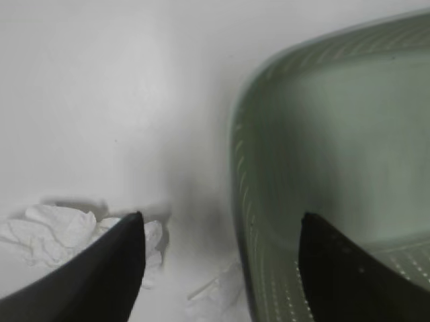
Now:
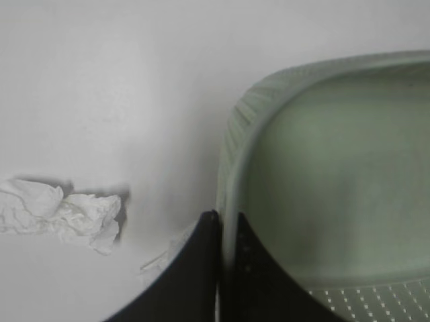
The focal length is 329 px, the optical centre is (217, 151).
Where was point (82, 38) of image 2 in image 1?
[106, 33]
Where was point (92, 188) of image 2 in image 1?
[129, 208]
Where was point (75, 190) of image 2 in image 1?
[110, 211]
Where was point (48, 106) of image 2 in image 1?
[72, 118]
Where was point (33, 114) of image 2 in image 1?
[57, 127]
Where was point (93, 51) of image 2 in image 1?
[120, 48]
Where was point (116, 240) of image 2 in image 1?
[159, 267]
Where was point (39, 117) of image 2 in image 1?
[64, 131]
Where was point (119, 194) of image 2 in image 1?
[160, 217]
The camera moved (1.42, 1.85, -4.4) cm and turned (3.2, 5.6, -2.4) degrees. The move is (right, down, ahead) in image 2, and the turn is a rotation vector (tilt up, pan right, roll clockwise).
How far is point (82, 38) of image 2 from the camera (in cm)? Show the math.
Match in image 1: (106, 33)
Lens distortion: small
Corrected for the turn = (106, 33) rotated by (-3.2, -5.6, 2.4) degrees = (76, 44)
Parallax in x = 76 - 82 = -6 px, too small to triangulate
Estimated depth ~ 23.2 cm
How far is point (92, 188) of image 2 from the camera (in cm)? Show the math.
Match in image 1: (129, 208)
Lens distortion: small
Corrected for the turn = (129, 208) rotated by (-3.2, -5.6, 2.4) degrees = (89, 225)
Parallax in y = 225 - 188 = 37 px
Pixels from centre = 225 - 151 = 74 px
Depth = (focal length * move down - pixels from centre * move ahead) / parallax = (329 * 1.85 - 74 * (-4.4)) / 37 = (608.65 - (-325.6)) / 37 = 934.25 / 37 = 25.2 cm
